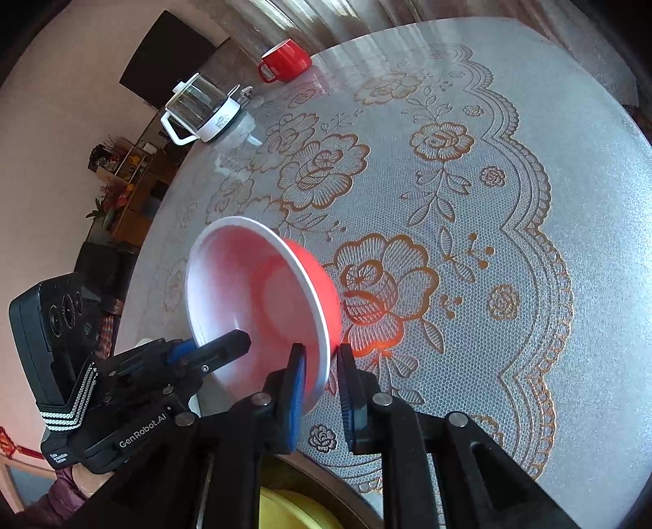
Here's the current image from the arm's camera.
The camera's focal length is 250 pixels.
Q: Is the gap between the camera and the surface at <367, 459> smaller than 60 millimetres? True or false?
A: False.
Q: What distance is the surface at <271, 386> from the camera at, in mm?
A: 88 millimetres.
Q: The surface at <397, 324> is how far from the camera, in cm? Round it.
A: 15 centimetres.
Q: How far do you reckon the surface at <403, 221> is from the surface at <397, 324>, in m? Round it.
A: 0.07 metres.
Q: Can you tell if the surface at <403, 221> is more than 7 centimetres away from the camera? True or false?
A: True.
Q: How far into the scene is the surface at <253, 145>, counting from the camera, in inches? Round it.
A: 14 inches.
